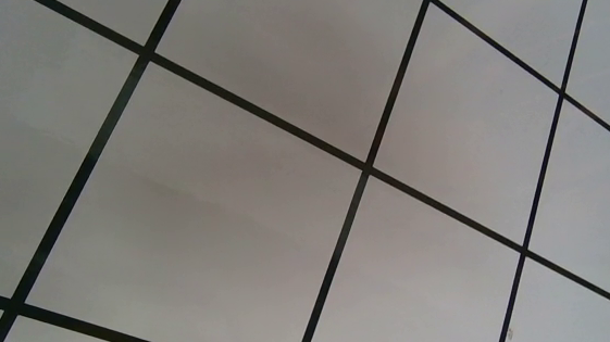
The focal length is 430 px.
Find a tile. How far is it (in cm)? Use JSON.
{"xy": [195, 247], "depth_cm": 16.2}
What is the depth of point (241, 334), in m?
0.166
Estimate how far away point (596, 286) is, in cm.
24.8
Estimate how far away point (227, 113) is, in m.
0.172
